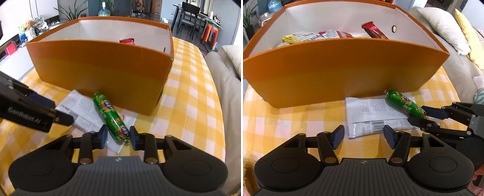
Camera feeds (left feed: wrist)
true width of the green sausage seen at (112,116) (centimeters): 2
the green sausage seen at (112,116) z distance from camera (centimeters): 14
